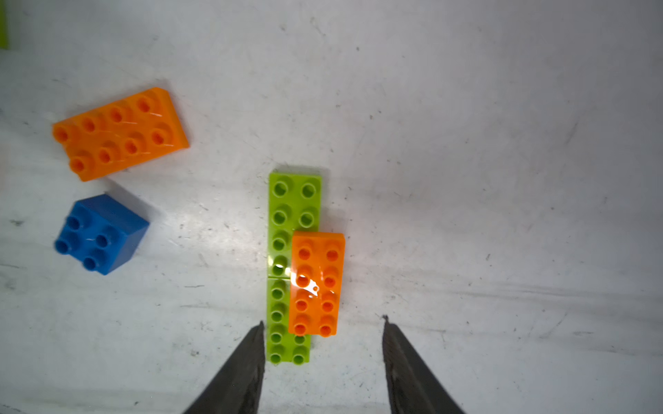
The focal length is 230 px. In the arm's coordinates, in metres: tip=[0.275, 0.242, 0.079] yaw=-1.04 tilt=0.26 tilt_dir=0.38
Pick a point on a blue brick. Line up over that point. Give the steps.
Blue brick: at (102, 232)
Going straight down, the gripper lands at: (324, 282)
Gap right in the picture ~ -0.122 m
Gap up in the picture ~ 0.030 m
Picture right, in the arm's axes = (cos(yaw), sin(yaw)) = (cos(-1.04), sin(-1.04)) = (0.506, -0.862)
Picture up, in the arm's axes = (-sin(yaw), cos(yaw)) = (0.862, 0.506)
Move = gap right * picture right + gap up * picture up = -0.122 * (0.506, -0.862) + 0.030 * (0.862, 0.506) = (-0.036, 0.120) m
Target = tip + move = (0.275, 0.242) + (-0.036, 0.120) = (0.239, 0.362) m
Length of the move = sqrt((-0.036)**2 + 0.120**2) = 0.125 m
Lined up before the move (within 0.02 m)? 0.125 >= 0.02, so no
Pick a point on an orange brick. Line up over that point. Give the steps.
Orange brick: at (123, 134)
Going straight down, the gripper lands at: (324, 282)
Gap right in the picture ~ -0.110 m
Gap up in the picture ~ 0.079 m
Picture right, in the arm's axes = (cos(yaw), sin(yaw)) = (cos(-1.04), sin(-1.04)) = (0.506, -0.862)
Picture up, in the arm's axes = (-sin(yaw), cos(yaw)) = (0.862, 0.506)
Move = gap right * picture right + gap up * picture up = -0.110 * (0.506, -0.862) + 0.079 * (0.862, 0.506) = (0.012, 0.135) m
Target = tip + move = (0.275, 0.242) + (0.012, 0.135) = (0.287, 0.377) m
Length of the move = sqrt(0.012**2 + 0.135**2) = 0.136 m
Lined up before the move (within 0.02 m)? 0.136 >= 0.02, so no
